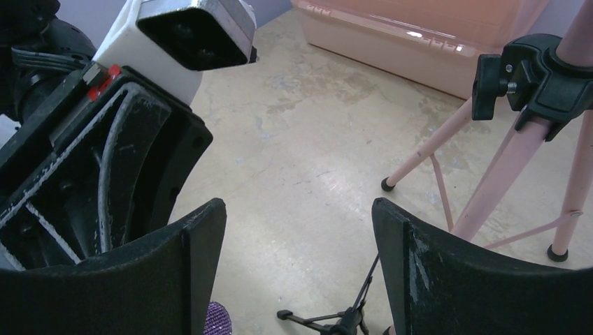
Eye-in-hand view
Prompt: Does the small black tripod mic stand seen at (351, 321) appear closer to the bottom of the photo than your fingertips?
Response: yes

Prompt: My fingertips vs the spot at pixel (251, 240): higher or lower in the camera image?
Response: higher

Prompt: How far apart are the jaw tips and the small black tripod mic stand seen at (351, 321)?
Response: approximately 272 mm

